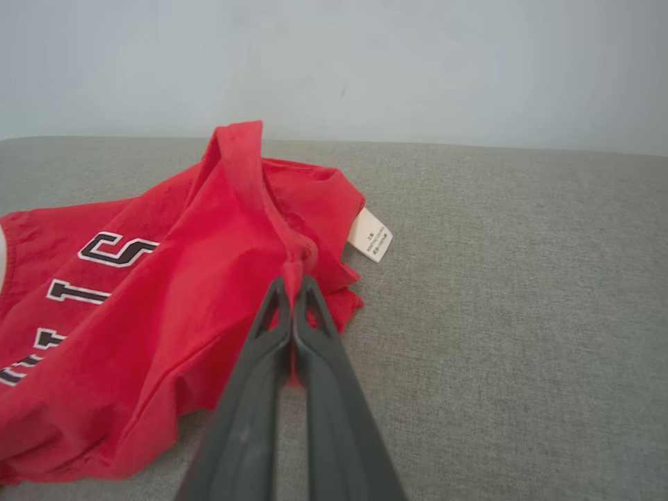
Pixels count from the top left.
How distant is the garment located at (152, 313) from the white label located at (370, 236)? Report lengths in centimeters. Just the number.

13.9

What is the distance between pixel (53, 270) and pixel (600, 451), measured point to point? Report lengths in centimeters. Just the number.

32.7

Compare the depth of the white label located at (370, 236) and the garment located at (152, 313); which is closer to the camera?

garment

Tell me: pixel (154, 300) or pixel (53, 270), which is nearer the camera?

pixel (154, 300)

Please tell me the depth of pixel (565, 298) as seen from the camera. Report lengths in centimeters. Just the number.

20.3

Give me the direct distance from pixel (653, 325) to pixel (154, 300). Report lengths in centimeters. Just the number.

26.5

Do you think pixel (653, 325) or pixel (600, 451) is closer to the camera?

pixel (600, 451)

